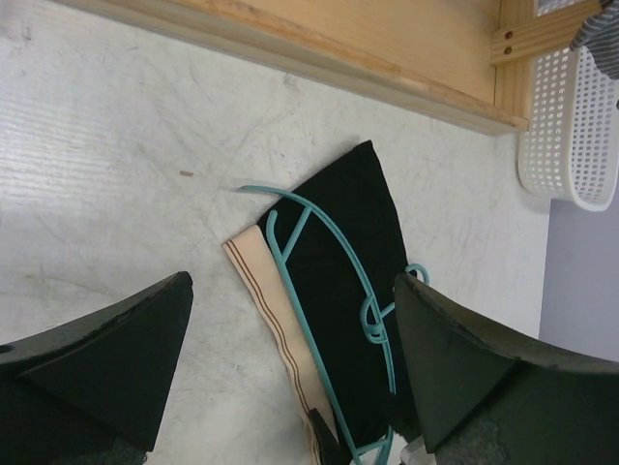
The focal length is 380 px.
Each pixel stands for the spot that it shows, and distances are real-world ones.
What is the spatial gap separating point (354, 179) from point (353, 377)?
0.699ft

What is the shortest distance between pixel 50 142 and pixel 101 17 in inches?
3.54

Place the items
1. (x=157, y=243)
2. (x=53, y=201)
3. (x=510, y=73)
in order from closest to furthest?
(x=53, y=201) < (x=157, y=243) < (x=510, y=73)

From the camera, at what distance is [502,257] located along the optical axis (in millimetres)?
618

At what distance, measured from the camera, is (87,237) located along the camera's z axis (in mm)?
254

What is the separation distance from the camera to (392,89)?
1.240 feet

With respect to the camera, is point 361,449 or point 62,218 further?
point 361,449

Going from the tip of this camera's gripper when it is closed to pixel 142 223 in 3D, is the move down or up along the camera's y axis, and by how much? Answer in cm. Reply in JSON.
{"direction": "up", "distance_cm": 2.7}

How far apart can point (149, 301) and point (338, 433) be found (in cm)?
36.4

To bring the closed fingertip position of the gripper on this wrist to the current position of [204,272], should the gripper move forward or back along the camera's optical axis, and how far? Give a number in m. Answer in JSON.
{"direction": "forward", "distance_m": 0.158}

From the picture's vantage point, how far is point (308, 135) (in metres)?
0.360

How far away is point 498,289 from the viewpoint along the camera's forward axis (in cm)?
61.6

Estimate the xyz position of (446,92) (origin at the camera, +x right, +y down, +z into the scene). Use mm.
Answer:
(148, -154, 404)

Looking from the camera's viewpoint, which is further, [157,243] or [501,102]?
[501,102]

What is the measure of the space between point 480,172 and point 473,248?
0.111 meters

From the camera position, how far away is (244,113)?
1.042ft

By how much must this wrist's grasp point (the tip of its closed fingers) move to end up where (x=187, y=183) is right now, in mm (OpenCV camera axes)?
(-88, -58, 143)

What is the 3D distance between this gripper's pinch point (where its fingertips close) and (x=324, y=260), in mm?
230

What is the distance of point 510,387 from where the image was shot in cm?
6.5

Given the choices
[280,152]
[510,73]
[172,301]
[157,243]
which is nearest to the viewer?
[172,301]

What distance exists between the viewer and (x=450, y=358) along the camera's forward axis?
93 mm

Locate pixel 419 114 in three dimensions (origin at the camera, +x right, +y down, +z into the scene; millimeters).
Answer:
(135, -148, 459)

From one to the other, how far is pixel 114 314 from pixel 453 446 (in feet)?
0.301

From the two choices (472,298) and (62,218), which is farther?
(472,298)

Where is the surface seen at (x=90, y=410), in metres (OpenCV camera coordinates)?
(-0.047, 0.038, 0.082)

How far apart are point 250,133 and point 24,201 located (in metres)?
0.168

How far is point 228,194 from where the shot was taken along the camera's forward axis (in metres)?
0.315
